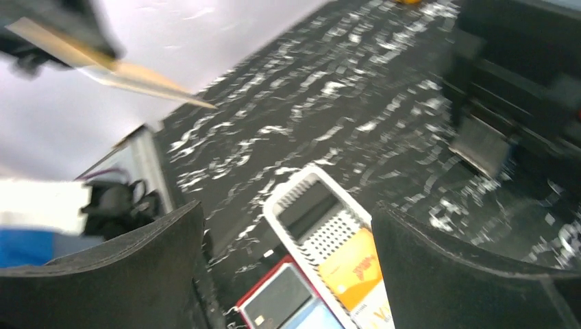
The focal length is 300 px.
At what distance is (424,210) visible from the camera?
0.398m

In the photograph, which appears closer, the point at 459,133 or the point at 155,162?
the point at 459,133

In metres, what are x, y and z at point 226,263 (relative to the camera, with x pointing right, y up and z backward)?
(-0.101, -0.151, -0.465)

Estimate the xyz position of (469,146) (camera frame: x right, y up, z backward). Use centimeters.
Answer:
(23.4, 2.8, -38.6)

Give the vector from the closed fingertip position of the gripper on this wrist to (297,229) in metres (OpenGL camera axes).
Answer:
(0.012, -0.074, -0.301)

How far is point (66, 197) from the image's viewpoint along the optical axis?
0.411m

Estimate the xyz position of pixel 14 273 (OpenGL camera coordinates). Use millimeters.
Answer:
(-44, -17, -47)

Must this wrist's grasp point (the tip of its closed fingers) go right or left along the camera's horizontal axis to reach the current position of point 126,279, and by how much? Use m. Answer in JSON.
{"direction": "left", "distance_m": 0.041}

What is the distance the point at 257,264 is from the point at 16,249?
0.479 meters

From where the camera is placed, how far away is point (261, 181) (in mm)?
523

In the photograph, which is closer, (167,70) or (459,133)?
(459,133)

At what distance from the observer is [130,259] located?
79mm

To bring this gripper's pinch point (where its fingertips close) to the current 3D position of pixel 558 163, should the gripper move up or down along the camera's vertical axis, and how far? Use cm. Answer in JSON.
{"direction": "up", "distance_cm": 2.3}

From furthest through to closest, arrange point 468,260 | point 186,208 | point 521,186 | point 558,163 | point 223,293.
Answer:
point 223,293 > point 521,186 > point 558,163 > point 186,208 > point 468,260

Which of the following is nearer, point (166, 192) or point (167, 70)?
point (166, 192)

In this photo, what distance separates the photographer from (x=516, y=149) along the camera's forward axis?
34.0cm

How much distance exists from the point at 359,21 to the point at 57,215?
0.655 meters

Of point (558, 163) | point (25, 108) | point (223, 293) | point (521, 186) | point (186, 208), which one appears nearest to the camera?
point (186, 208)

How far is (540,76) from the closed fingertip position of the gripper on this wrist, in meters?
0.279

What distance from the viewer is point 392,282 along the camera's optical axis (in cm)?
11.7

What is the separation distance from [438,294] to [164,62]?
28.21 inches

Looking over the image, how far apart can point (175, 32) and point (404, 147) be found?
1.719 feet

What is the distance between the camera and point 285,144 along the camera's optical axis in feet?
1.791

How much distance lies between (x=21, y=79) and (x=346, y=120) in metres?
0.616

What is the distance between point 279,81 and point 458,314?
2.034ft

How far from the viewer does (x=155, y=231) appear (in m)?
0.098

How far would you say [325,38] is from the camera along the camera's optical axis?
0.663 metres
